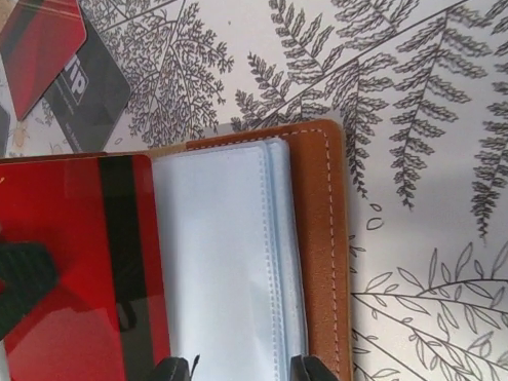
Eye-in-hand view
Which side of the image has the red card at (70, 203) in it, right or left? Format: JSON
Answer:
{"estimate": "left"}
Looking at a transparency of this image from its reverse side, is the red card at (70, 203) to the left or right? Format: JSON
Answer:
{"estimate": "right"}
